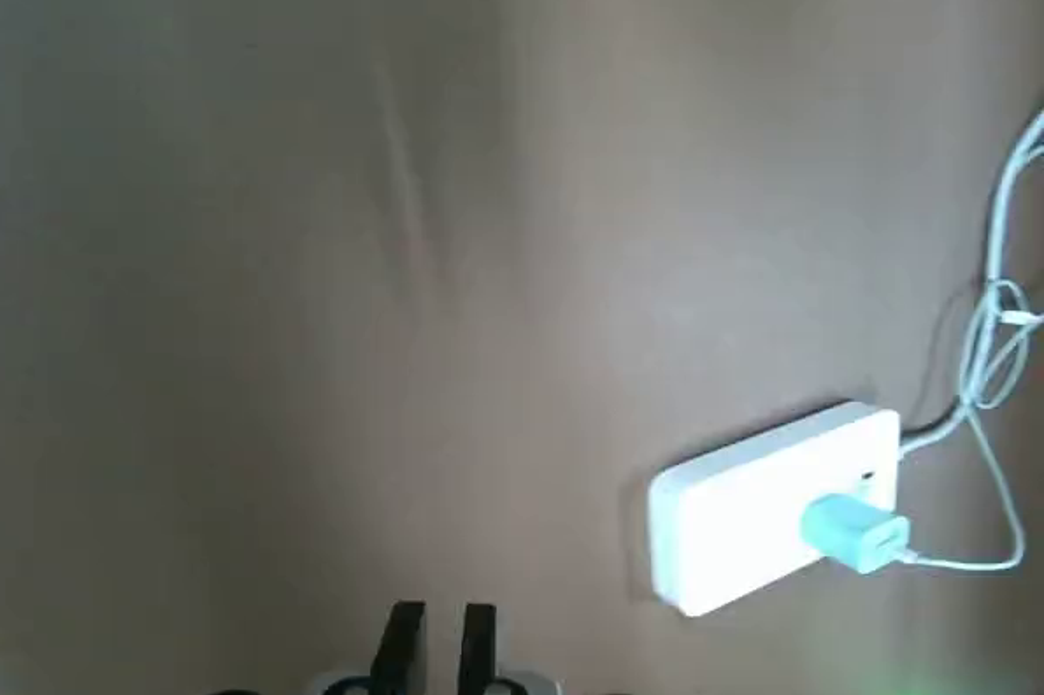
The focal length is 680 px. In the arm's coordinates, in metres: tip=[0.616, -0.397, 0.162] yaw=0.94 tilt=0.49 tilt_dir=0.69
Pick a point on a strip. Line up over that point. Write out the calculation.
Strip: at (730, 523)
Spot straight below the gripper: (301, 456)
Offset right in the image ≈ 0.232 m
Offset up in the image ≈ -0.066 m
Image right, in the arm's axes = (cos(yaw), sin(yaw)) = (cos(0.94), sin(0.94)) = (0.590, 0.808)
Image up, in the arm's axes = (-sin(yaw), cos(yaw)) = (-0.808, 0.590)
Move = offset right × image right + offset up × image up = 0.232 × (0.590, 0.808) + (-0.066) × (-0.808, 0.590) = (0.190, 0.149) m
New position = tip + move = (0.616, -0.397) + (0.190, 0.149) = (0.806, -0.248) m
Length of the move = √(0.190² + 0.149²) = 0.241 m
Lined up to begin with (within 0.02 m)? 0.241 ≥ 0.02, so no
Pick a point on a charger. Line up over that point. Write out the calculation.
Charger: at (853, 530)
Spot straight below the gripper: (301, 456)
Offset right in the image ≈ 0.300 m
Offset up in the image ≈ -0.072 m
Image right, in the arm's axes = (cos(yaw), sin(yaw)) = (cos(0.94), sin(0.94)) = (0.590, 0.808)
Image up, in the arm's axes = (-sin(yaw), cos(yaw)) = (-0.808, 0.590)
Move = offset right × image right + offset up × image up = 0.300 × (0.590, 0.808) + (-0.072) × (-0.808, 0.590) = (0.235, 0.200) m
New position = tip + move = (0.616, -0.397) + (0.235, 0.200) = (0.851, -0.197) m
Length of the move = √(0.235² + 0.200²) = 0.309 m
Lined up to begin with (within 0.02 m)? 0.309 ≥ 0.02, so no
